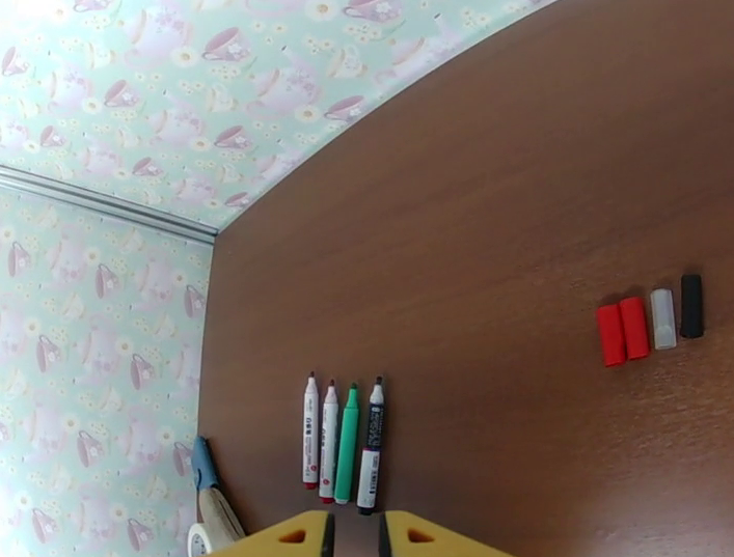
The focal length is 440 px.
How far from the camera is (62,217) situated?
0.69 metres

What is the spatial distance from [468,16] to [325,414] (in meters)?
0.47

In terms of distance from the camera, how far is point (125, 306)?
747mm

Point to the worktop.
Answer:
(544, 162)

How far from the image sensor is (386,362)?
41.2cm

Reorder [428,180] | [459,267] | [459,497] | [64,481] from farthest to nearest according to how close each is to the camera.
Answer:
[64,481]
[428,180]
[459,267]
[459,497]

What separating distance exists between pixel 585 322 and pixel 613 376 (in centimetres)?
4.4

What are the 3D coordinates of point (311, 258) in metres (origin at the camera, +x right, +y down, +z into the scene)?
(-0.070, -0.025, 0.557)

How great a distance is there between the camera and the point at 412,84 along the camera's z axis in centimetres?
49.3

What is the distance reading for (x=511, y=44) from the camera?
0.39 metres

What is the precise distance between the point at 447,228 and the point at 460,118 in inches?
4.77

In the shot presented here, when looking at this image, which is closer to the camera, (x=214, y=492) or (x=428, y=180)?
(x=428, y=180)

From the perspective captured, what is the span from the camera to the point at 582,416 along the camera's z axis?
10.18 inches

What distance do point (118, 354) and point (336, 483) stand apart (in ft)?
1.79

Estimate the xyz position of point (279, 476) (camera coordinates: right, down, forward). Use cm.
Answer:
(-11.0, 24.6, 49.9)

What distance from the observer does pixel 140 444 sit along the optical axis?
2.270 feet

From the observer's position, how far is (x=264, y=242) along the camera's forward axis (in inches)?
26.63

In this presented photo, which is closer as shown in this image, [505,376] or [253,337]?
[505,376]
